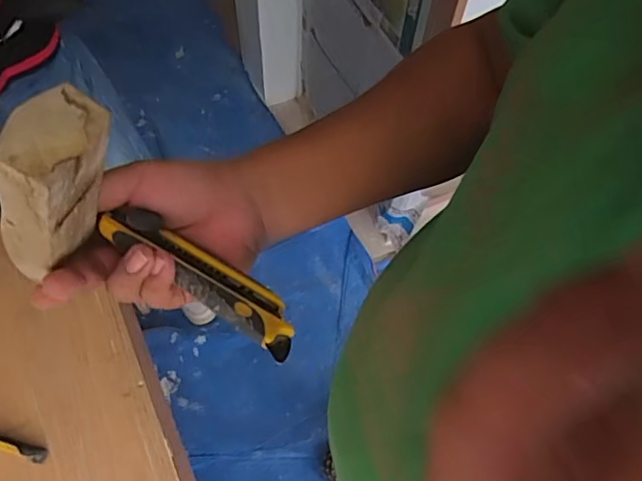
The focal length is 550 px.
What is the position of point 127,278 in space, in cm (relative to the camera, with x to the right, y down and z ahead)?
(-10.9, 2.1, 31.1)

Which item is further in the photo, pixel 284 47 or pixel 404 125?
pixel 284 47

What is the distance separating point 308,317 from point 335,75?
0.643 m

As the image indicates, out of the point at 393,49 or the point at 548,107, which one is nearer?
the point at 548,107

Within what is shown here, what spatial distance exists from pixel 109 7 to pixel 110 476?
59.10 inches

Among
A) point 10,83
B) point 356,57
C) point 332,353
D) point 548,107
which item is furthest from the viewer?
point 332,353

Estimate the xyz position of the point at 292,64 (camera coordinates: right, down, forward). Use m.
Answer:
(-0.092, -0.562, 1.756)

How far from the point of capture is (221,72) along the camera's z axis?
6.193 ft

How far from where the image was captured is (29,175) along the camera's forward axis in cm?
21.6

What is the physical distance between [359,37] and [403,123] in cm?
90.5

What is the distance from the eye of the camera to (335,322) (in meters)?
1.466

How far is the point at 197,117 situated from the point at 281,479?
110.3 centimetres

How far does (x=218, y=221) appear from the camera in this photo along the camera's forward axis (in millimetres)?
347

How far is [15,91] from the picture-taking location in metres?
0.745

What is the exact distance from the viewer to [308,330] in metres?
1.447

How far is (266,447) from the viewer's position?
1.324 metres

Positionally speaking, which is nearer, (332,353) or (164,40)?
(332,353)

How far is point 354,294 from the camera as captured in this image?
149.0cm

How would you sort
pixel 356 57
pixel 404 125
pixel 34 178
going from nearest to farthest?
pixel 34 178 → pixel 404 125 → pixel 356 57

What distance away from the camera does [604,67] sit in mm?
255

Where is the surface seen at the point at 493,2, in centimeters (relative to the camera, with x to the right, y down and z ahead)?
(29.3, -40.5, 94.0)

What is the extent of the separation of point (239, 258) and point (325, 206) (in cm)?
7.5

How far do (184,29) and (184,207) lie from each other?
1728 millimetres
